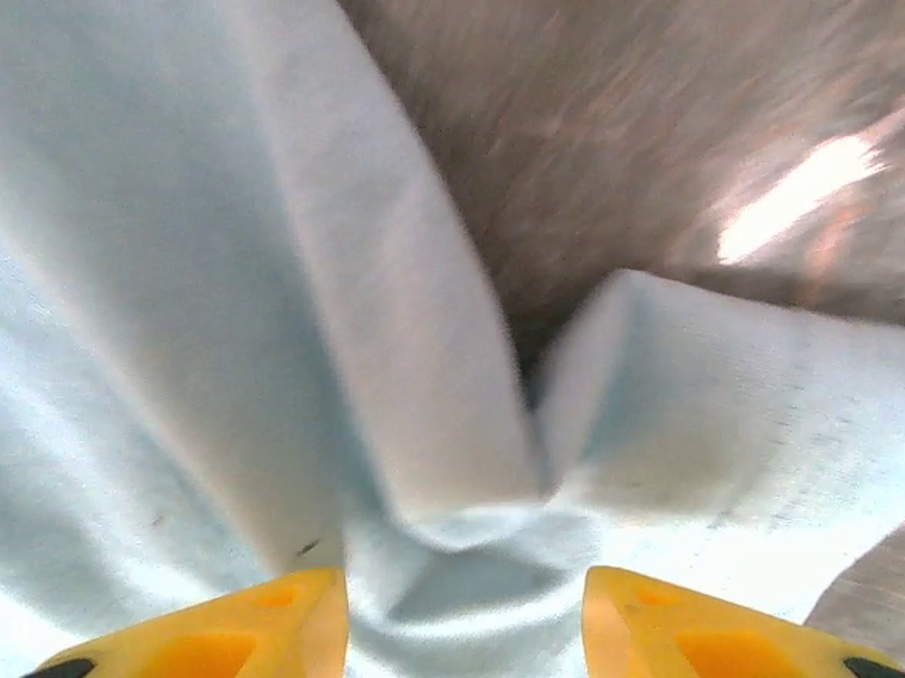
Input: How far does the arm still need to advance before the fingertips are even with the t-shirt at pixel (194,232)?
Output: 1.4 cm more.
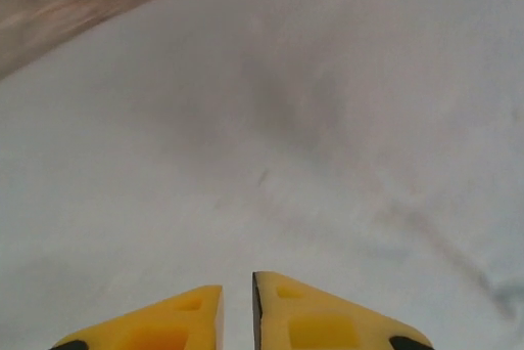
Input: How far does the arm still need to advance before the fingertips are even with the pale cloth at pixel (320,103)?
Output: 6.0 cm more.
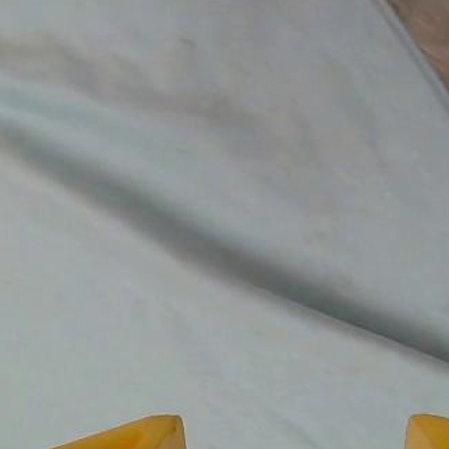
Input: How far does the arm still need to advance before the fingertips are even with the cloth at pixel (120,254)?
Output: 14.9 cm more.
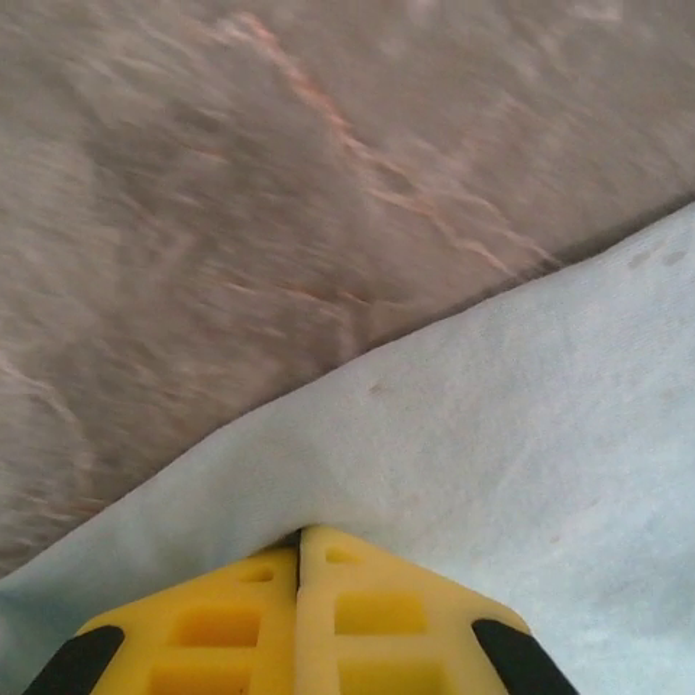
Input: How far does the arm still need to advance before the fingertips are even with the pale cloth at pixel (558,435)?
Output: 0.8 cm more.
